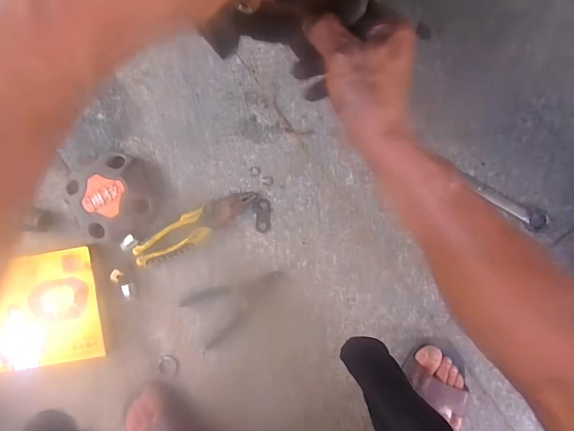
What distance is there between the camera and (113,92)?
491mm

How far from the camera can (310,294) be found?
1.635 feet

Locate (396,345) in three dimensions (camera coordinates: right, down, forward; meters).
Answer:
(0.155, 0.184, 0.512)

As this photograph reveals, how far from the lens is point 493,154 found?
52.0 centimetres

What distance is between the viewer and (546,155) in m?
0.524

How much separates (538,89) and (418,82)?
166mm

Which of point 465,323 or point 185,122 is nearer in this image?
point 465,323

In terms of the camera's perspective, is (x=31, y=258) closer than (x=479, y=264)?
No

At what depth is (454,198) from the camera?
24.9 cm

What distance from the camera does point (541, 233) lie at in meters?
0.514

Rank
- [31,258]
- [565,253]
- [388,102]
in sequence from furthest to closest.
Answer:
[565,253] > [31,258] > [388,102]

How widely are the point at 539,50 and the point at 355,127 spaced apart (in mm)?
441

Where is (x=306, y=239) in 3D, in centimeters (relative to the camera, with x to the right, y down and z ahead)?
(2.6, 3.4, 50.5)

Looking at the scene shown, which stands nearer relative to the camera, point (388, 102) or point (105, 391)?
point (388, 102)

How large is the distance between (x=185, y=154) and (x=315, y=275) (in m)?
0.254

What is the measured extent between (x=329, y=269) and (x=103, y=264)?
310mm

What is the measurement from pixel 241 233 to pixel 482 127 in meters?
0.373

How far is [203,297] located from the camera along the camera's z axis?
0.497 m

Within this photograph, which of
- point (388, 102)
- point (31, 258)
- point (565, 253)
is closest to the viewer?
point (388, 102)

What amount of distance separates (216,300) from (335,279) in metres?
0.172

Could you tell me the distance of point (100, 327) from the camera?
1.521ft

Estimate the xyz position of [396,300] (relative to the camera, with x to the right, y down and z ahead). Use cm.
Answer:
(15.4, 12.0, 51.2)

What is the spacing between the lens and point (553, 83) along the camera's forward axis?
525 mm
